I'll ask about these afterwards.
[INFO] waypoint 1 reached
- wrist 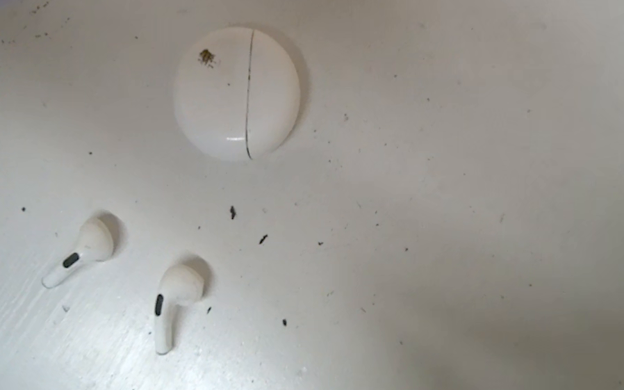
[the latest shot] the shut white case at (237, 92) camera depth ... 6.9 inches
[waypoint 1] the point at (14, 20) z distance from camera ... 8.3 inches
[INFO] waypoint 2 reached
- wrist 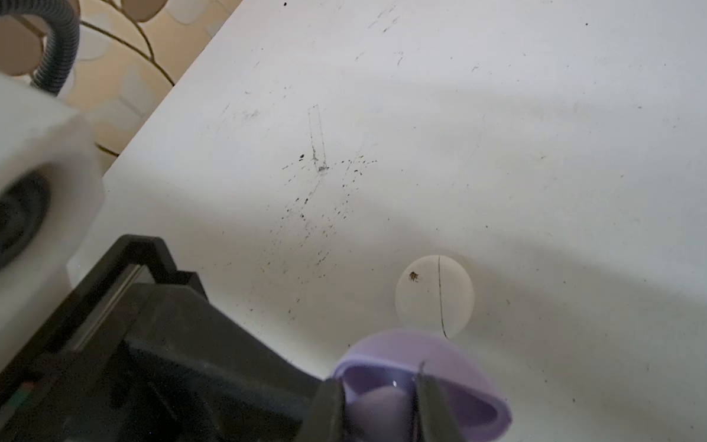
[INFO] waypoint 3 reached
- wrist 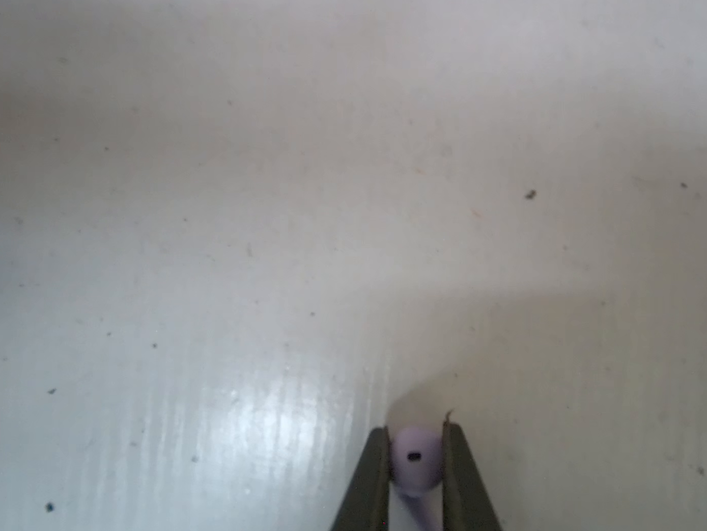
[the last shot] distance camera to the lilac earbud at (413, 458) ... 3.6 inches
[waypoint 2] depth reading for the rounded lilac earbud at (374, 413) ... 3.8 inches
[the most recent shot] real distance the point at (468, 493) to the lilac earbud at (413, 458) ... 1.0 inches
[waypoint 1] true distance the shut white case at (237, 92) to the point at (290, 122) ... 0.9 inches
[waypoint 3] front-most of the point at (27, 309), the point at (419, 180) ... the point at (419, 180)
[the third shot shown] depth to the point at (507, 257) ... 3.7 inches
